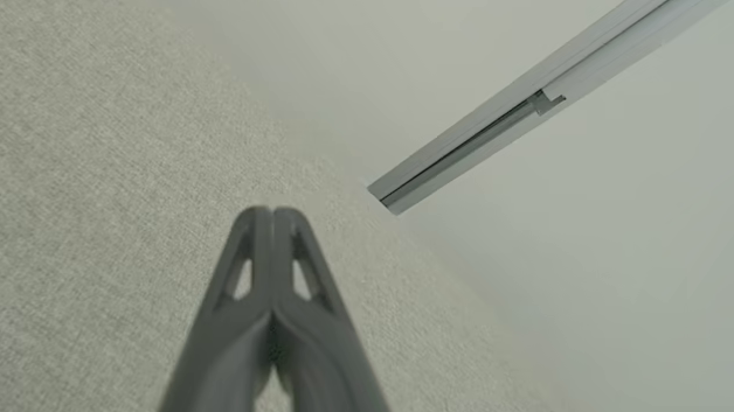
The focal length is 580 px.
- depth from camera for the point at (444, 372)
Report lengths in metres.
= 0.357
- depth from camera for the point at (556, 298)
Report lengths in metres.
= 0.881
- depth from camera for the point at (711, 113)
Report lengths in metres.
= 0.722
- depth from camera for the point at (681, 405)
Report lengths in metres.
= 0.984
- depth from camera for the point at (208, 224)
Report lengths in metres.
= 0.261
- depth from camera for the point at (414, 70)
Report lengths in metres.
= 0.702
